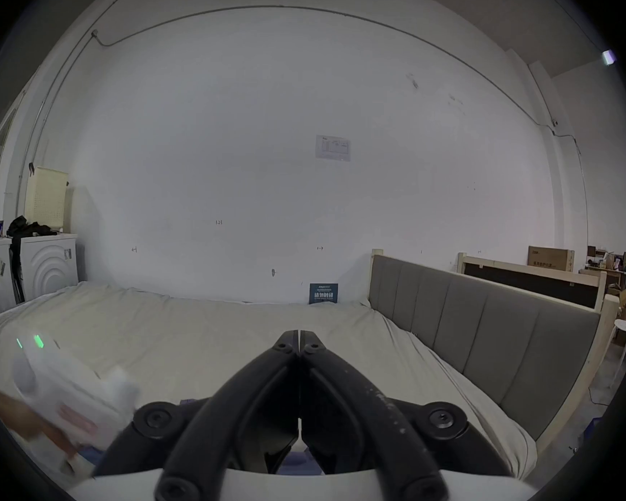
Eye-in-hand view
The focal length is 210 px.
(1) Tell me how far it is between point x=146, y=253 and point x=274, y=258. [centimetres]
Solution: 86.8 centimetres
(2) Tell me how far it is between point x=463, y=242 and point x=197, y=321. [centimetres]
Solution: 188.8 centimetres
(3) Tell me how far it is between point x=483, y=264 and point x=336, y=383. [centimetres]
Solution: 166.1 centimetres
(4) So which is further, point x=182, y=125 or point x=463, y=242?
Solution: Point x=463, y=242
(5) Could you estimate how far point x=483, y=264 is from the camera, in centimetres?
Solution: 116.3 centimetres
(6) In this picture, how far from the camera is point x=274, y=258, in centimetres?
Solution: 118.6 centimetres
(7) From where the camera is, is point x=336, y=383 the more distant one compared to point x=197, y=321? Return a boolean.
Solution: False
(8) What's the z-distance of point x=146, y=253 from the camera, in centimetres?
Solution: 105.0 centimetres
